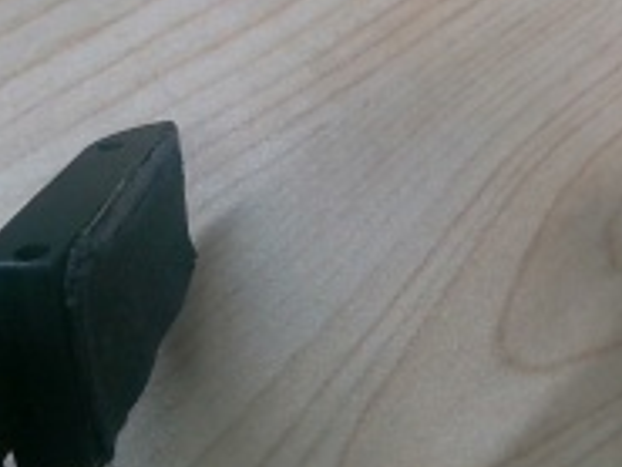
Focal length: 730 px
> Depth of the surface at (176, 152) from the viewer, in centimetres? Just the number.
9.5
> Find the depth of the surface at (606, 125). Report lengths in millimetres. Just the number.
114
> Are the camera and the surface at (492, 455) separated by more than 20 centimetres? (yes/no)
no
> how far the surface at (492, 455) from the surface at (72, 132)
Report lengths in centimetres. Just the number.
8.2
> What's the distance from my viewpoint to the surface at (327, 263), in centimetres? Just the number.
11.0
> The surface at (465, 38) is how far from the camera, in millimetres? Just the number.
121
